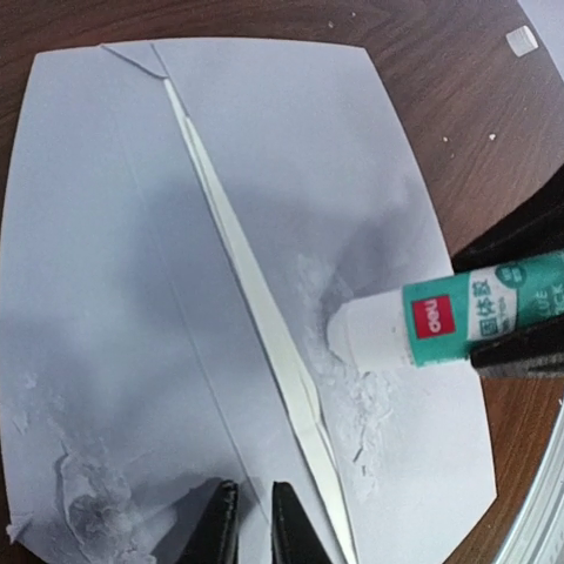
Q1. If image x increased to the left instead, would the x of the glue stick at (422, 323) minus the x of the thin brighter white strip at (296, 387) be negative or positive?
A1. negative

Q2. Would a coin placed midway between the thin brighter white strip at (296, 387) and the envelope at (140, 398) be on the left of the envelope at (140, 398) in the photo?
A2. no

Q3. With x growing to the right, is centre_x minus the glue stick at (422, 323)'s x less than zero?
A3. yes

